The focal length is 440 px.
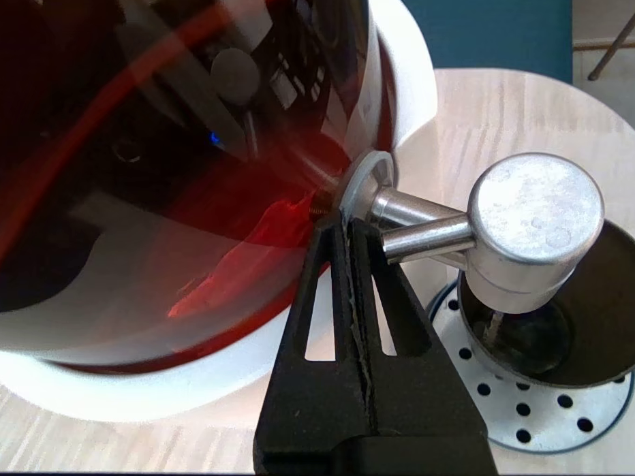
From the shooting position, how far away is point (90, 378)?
13.5 centimetres

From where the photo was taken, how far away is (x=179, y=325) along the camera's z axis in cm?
11.7

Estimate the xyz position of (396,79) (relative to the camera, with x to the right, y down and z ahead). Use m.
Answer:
(0.026, -0.053, 0.150)

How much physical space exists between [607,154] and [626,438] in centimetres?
21.5

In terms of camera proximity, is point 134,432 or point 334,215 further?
point 134,432

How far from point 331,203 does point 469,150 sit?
311mm

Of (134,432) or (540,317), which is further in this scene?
(134,432)

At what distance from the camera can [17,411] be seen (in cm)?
42.2

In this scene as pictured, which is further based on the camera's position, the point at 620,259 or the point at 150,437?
the point at 150,437

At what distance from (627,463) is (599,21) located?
1.249m

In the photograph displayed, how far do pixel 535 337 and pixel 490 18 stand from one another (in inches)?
30.65

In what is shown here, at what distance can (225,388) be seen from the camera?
0.124 meters

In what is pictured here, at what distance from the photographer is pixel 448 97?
42.5 centimetres

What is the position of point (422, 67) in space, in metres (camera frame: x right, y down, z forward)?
(0.035, -0.057, 0.149)

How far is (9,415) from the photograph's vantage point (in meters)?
0.422

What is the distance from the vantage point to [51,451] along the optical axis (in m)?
0.394

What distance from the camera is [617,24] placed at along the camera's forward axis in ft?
3.821

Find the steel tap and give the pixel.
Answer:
[520,225]
